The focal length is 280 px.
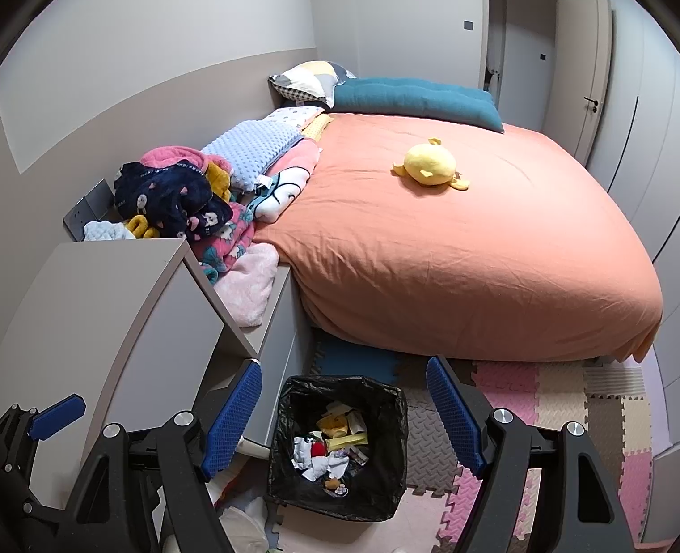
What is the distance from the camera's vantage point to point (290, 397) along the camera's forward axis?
691 millimetres

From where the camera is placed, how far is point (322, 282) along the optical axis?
2.407 feet

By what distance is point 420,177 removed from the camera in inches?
33.10

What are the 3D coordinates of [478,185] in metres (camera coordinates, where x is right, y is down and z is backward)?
(0.507, -0.344, -0.884)

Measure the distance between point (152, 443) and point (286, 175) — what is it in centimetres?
85.1

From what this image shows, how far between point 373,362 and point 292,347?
1.075 ft

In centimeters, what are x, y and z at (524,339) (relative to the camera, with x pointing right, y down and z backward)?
(60.7, 19.8, -74.0)

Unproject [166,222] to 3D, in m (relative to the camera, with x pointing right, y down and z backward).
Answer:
(-0.363, -0.119, -0.489)

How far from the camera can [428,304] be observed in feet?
2.33

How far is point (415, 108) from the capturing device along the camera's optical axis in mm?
1416

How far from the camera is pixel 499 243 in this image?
2.245ft

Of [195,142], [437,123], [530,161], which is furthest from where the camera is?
[437,123]

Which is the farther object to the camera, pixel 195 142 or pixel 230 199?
pixel 195 142

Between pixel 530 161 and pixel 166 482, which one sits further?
pixel 530 161

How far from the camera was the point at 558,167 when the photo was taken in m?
1.05

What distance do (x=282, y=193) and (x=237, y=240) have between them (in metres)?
0.21

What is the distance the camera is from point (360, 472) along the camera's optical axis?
672mm

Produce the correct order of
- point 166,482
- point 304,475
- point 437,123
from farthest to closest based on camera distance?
point 437,123 > point 304,475 > point 166,482

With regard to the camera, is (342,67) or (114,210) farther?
(342,67)

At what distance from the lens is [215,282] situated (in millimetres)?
602

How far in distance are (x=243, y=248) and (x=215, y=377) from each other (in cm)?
32.8

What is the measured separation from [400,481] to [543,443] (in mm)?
615

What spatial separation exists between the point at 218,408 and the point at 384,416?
0.71 m
